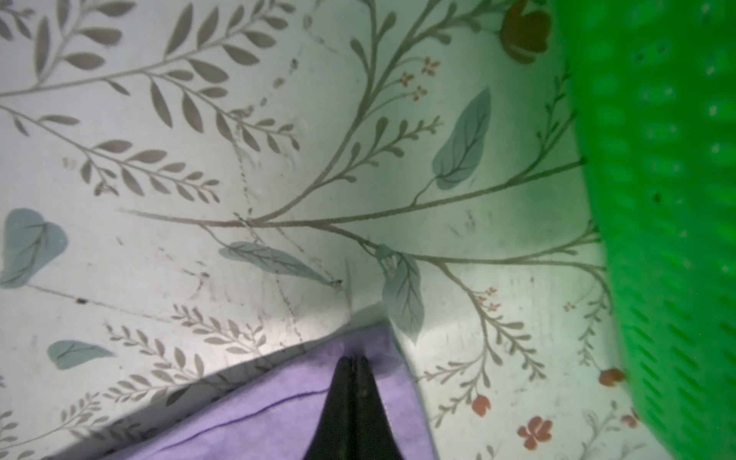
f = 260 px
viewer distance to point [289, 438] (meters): 0.11
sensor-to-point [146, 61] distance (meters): 0.08
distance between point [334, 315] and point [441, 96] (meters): 0.08
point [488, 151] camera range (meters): 0.09
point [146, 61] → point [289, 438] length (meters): 0.14
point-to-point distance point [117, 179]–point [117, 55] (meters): 0.03
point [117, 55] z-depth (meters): 0.07
